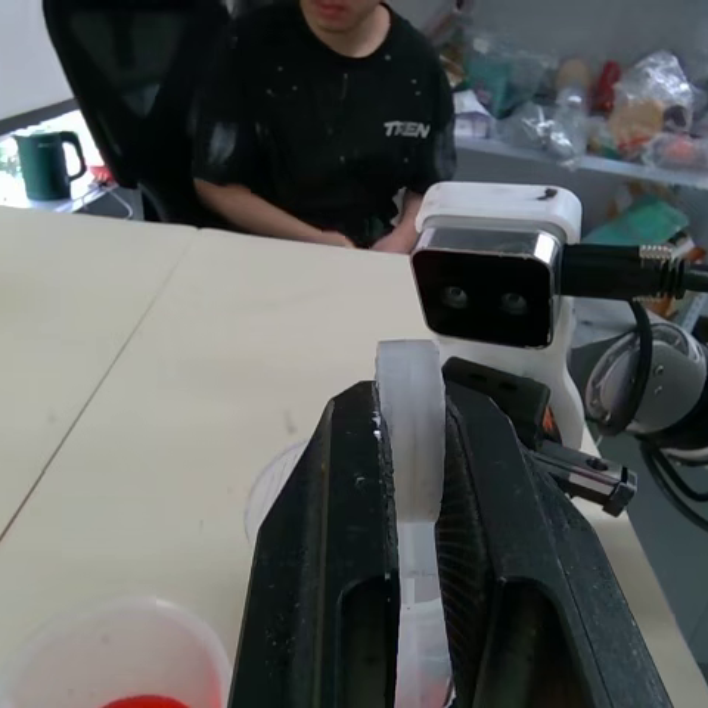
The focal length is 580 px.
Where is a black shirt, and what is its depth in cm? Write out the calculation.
Location: (317, 120)
Opposite edges: (213, 60), (455, 161)
Span in the image = √((455 − 213)² + (161 − 60)²) = 262 px
Real span ≈ 44.8 cm
Depth = focal length × real span / span in the image = 580 × 44.8 / 262 = 99.2 cm
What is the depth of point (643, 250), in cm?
15.2
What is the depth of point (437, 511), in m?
0.083
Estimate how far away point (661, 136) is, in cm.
132.6
